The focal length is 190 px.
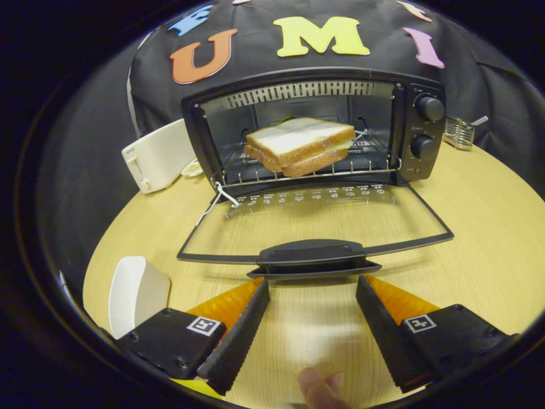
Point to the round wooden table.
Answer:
[489,227]

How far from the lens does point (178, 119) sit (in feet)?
1.986

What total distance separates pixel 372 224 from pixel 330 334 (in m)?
0.142

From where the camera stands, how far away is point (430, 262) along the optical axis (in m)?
0.126

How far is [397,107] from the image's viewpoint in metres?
0.147

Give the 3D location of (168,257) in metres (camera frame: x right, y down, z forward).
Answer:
(-0.149, 0.079, 0.221)

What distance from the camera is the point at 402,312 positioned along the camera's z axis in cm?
6.6

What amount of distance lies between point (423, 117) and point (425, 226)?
0.496 feet

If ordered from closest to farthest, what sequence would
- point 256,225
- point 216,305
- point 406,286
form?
point 216,305 < point 406,286 < point 256,225

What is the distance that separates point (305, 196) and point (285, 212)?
0.137 feet

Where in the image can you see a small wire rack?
[460,133]

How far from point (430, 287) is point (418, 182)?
0.636 ft

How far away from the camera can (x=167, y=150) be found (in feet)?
1.278

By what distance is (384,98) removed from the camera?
16.2 cm

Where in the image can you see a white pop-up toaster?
[157, 156]

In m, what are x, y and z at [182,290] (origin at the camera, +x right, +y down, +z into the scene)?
(-0.107, 0.105, 0.169)

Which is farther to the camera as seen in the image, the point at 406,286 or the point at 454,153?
the point at 454,153

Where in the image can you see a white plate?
(134, 292)

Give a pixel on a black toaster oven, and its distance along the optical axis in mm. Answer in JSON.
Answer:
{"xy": [424, 122], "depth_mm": 143}

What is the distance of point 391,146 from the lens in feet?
0.610

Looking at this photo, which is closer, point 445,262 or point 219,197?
point 445,262

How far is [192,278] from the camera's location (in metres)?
0.184
